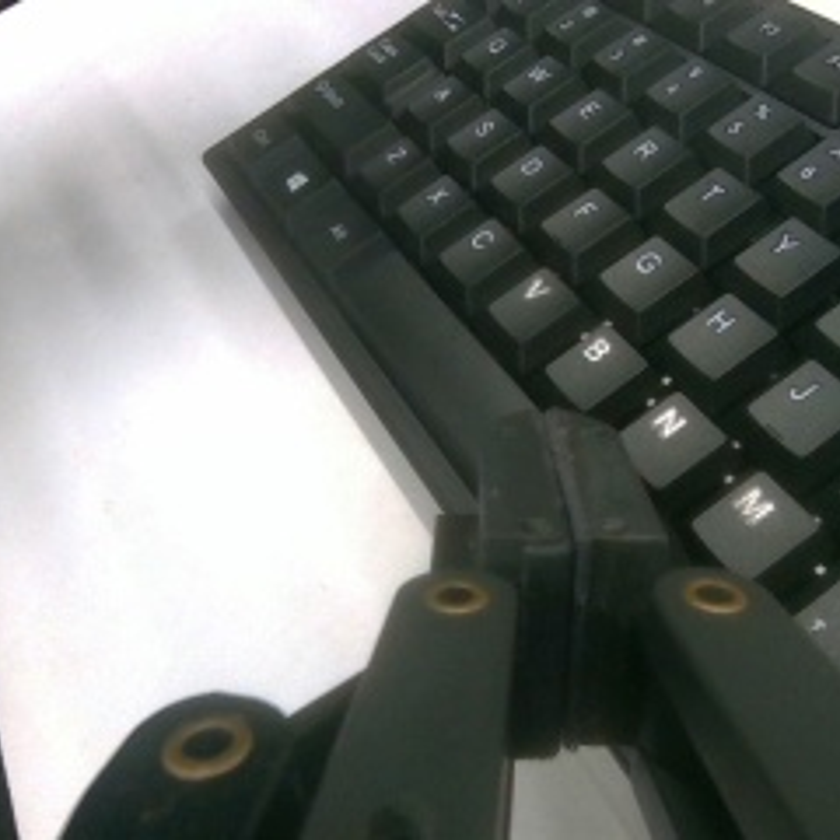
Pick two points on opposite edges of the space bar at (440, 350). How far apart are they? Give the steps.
Real size: about 1.7 cm
Endpoints: (396, 384), (468, 329)
Size in the image = sqrt((468 - 396)^2 + (384 - 329)^2) = 91 px
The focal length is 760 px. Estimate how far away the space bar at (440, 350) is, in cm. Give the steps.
Distance = focal length * real size / size in the image = 760 * 1.7 / 91 = 14.2 cm
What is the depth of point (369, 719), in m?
0.055
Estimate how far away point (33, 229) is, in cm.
23.0
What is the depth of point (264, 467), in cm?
16.4
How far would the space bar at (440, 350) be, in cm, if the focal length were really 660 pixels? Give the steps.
Distance = focal length * real size / size in the image = 660 * 1.7 / 91 = 12.3 cm
